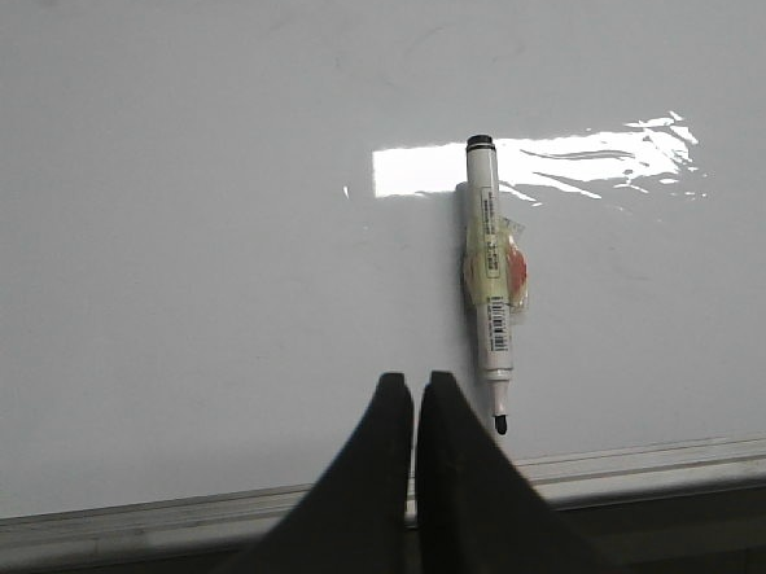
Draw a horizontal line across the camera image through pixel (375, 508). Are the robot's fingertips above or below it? Above.
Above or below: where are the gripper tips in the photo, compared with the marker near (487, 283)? Below.
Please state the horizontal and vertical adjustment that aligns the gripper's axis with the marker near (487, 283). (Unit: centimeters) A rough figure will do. Right: 3 centimeters, down: 5 centimeters.
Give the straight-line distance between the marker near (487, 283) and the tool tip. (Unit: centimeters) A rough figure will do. 17 centimeters.
